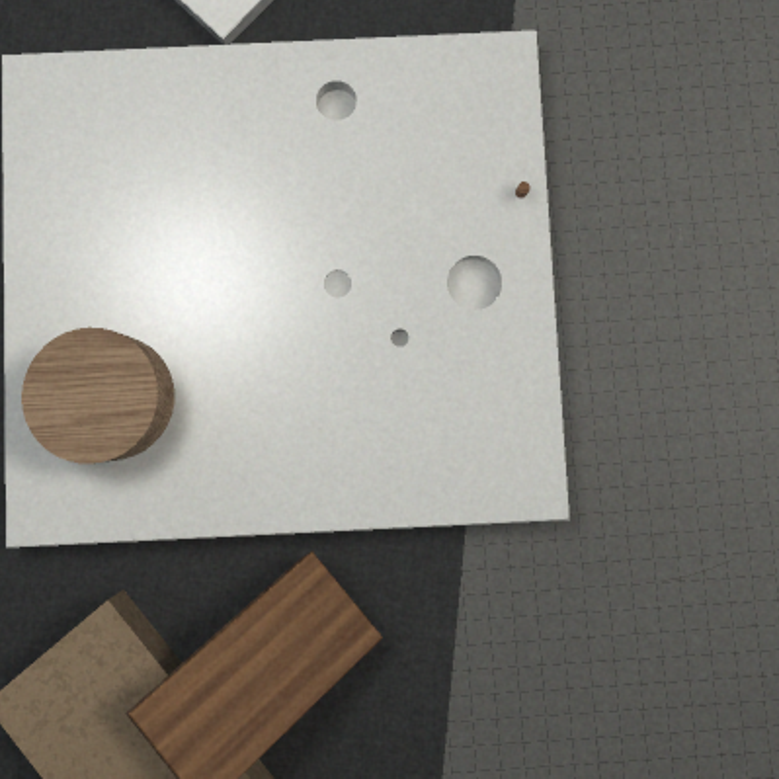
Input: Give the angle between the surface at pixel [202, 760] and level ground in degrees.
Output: around 21°
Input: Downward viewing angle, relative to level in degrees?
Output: around 88°
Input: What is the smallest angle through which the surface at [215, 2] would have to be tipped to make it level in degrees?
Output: around 0°
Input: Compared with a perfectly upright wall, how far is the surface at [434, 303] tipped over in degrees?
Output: around 90°
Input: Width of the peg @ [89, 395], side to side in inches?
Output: around 2 in
